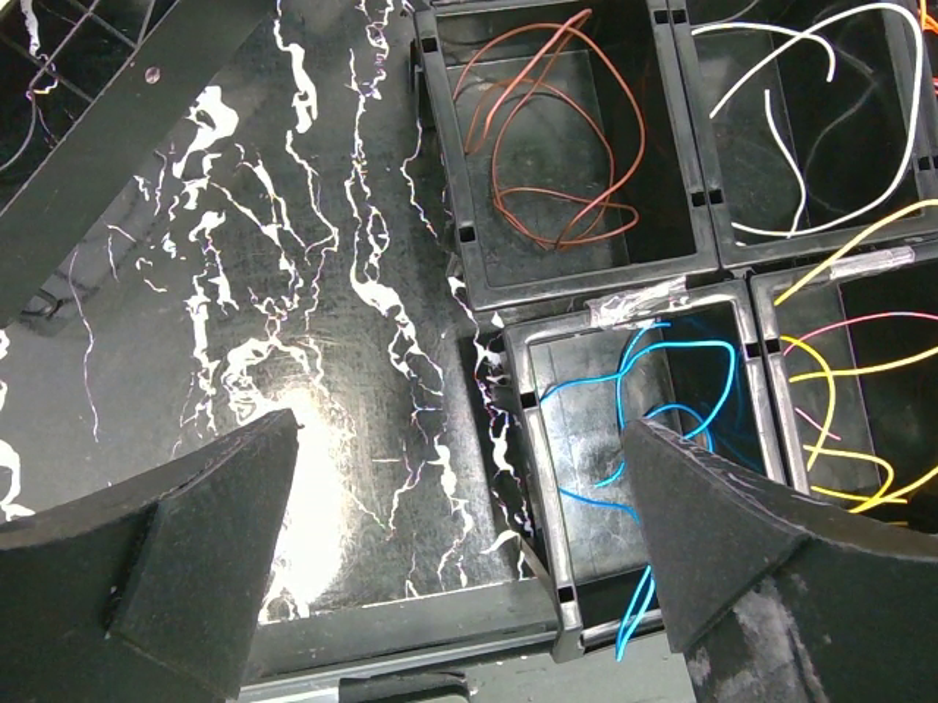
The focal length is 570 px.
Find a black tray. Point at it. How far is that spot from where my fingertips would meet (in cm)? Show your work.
Where the fingertips would meet: pixel (463, 431), depth ≈ 14.9 cm
Black tray: pixel (554, 153), depth ≈ 33.8 cm
Ahead = object depth − fingertip depth = 33.8 − 14.9 = 18.9 cm
Right of the fingertips ≈ 5.1 cm
Down from the fingertips ≈ -14.0 cm
Distance = √(ahead² + right² + down²) = √(18.9² + 5.1² + (-14.0)²) = 24.1 cm
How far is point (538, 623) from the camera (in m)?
0.337
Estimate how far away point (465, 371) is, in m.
0.331
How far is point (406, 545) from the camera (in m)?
0.324
